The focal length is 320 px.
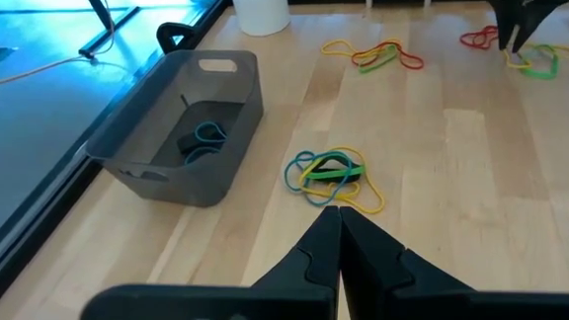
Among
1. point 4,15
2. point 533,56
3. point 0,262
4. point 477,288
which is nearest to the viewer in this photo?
point 477,288

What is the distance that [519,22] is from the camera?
16.56 inches

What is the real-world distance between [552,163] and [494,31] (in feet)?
0.924

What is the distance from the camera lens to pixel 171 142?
0.440 metres

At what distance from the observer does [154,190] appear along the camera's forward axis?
35.6cm

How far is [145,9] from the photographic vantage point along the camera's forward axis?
3.103 meters

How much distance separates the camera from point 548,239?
27.9cm

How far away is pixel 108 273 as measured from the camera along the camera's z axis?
33.1 cm

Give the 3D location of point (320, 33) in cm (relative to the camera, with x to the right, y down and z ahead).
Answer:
(6.6, -23.1, 58.2)

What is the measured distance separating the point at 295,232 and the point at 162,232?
14.7 cm

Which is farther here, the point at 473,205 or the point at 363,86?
the point at 363,86

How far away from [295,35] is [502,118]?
0.369 m

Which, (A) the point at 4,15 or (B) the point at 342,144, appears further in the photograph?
(A) the point at 4,15

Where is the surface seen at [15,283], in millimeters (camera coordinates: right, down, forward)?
(-278, 128, 339)

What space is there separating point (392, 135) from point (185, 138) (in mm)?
263

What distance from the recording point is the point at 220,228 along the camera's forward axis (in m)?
0.344

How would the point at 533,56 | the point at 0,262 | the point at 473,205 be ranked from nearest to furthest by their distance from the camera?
the point at 473,205 < the point at 0,262 < the point at 533,56

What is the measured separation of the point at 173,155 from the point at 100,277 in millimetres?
162

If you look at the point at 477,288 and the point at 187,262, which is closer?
the point at 477,288

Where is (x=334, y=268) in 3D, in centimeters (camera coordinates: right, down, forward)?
(1.0, 2.2, 6.4)

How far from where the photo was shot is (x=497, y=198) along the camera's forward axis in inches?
12.38

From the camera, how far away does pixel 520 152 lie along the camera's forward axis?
345mm

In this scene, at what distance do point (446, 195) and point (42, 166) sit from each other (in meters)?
2.128
